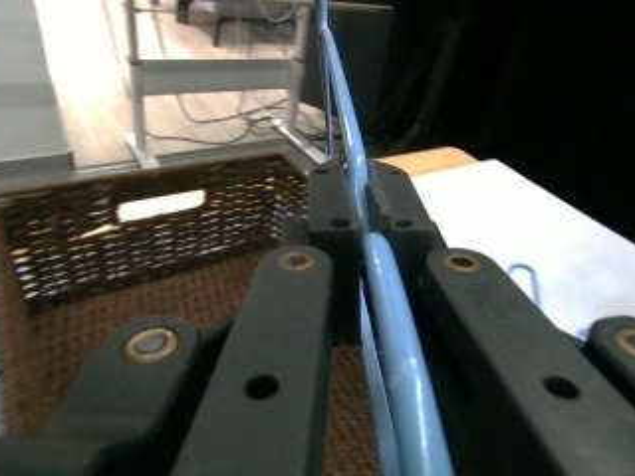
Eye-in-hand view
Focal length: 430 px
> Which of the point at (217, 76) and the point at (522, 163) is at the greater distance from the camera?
the point at (217, 76)
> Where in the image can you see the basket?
(58, 298)
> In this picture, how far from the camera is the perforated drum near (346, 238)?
I don't see the perforated drum anywhere in the frame.
